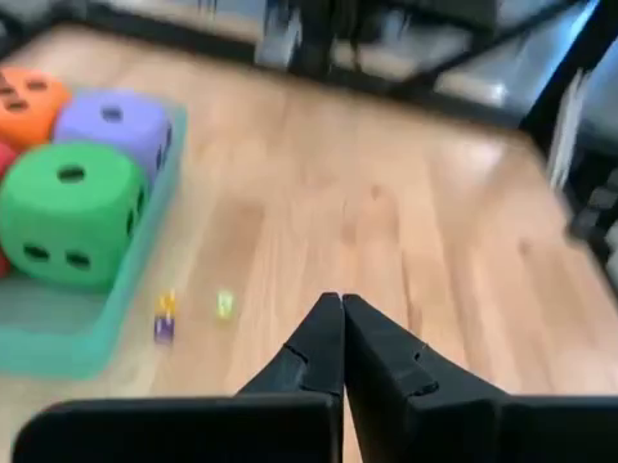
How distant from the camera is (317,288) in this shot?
355 millimetres

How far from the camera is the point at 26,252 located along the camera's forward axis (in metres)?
0.268

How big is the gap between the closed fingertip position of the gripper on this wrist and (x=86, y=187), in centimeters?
22.6

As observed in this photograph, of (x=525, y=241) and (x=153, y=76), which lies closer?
(x=525, y=241)

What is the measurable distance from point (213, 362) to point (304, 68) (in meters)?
0.476

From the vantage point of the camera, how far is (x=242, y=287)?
13.37 inches

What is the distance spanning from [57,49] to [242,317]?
0.460 meters

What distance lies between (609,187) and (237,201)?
606 millimetres

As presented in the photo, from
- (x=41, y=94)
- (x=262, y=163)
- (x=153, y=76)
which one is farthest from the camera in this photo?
(x=153, y=76)

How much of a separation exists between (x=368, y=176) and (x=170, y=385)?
1.039 feet

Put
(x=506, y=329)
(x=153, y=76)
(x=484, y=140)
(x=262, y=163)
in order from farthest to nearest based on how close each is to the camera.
(x=484, y=140) > (x=153, y=76) > (x=262, y=163) > (x=506, y=329)

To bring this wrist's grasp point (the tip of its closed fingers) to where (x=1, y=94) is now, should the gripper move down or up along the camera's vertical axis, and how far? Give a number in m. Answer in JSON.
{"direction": "up", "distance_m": 0.126}

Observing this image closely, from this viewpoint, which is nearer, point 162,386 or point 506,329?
point 162,386

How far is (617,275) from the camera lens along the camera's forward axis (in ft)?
1.504

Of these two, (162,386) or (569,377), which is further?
(569,377)

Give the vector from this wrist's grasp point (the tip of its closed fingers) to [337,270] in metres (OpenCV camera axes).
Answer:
(0.017, 0.015, 0.265)

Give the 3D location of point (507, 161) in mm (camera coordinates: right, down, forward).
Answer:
(277, -98, 584)

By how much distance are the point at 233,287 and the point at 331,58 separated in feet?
1.406

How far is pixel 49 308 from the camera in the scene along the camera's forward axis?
28.8 centimetres

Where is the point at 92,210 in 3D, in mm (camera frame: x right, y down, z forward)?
(-137, -13, 259)

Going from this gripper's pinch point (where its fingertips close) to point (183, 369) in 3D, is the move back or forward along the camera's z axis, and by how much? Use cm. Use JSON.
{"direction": "forward", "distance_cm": 17.0}

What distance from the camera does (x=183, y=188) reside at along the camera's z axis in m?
0.406

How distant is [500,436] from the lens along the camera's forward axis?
0.037m

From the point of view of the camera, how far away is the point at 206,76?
22.36 inches

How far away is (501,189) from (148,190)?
423 millimetres

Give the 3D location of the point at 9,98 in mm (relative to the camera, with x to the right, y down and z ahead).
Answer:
(-230, -102, 314)

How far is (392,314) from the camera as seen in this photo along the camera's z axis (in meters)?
0.353
